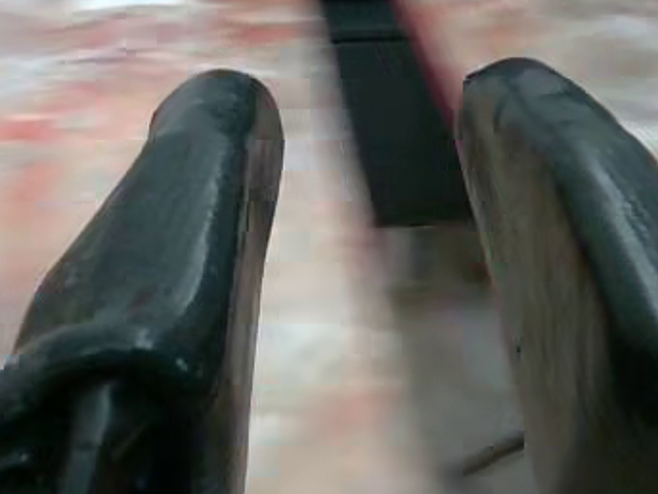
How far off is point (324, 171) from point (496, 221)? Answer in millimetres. 306 millimetres
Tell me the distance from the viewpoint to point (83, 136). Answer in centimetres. 42.9 centimetres
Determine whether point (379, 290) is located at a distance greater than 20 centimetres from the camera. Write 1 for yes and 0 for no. 1
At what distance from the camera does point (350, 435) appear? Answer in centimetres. 25.3 centimetres
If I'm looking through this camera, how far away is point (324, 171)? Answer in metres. 0.394 metres
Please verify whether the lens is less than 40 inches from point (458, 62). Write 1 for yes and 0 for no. 1
